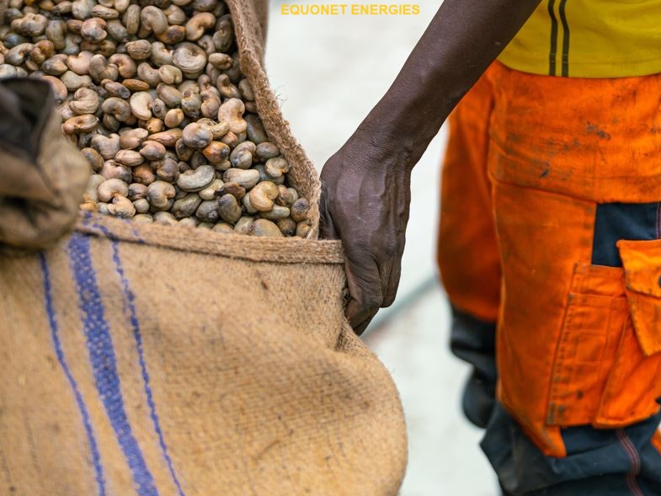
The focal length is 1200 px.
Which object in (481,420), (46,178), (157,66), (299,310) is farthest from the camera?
(481,420)

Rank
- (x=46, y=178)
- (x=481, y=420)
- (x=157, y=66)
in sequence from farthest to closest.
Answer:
(x=481, y=420), (x=157, y=66), (x=46, y=178)

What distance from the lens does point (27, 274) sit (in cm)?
106

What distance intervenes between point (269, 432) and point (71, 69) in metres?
0.51

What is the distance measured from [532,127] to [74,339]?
72 cm

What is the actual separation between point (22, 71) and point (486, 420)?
1.08 metres

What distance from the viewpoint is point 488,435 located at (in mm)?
1882

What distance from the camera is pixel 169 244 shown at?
1109 millimetres

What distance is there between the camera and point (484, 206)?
192 cm

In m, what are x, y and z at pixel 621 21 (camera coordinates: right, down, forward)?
(0.34, -0.27, 1.42)

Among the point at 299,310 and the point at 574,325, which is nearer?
the point at 299,310

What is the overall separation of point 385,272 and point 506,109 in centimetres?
37

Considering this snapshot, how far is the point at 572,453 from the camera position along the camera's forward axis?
1.69 meters

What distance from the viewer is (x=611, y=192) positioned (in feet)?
4.98

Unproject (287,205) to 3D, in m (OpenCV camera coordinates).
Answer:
(-0.05, -0.05, 1.30)

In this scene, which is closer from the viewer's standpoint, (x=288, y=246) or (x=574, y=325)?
(x=288, y=246)

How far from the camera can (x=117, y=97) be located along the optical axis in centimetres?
136

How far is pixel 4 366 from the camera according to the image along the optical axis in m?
1.06

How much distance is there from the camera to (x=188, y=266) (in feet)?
3.66

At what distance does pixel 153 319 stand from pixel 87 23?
1.57ft

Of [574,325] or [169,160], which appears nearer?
[169,160]

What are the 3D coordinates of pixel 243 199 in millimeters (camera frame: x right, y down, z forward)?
(-94, -53, 1295)

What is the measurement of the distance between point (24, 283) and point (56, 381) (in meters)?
0.09
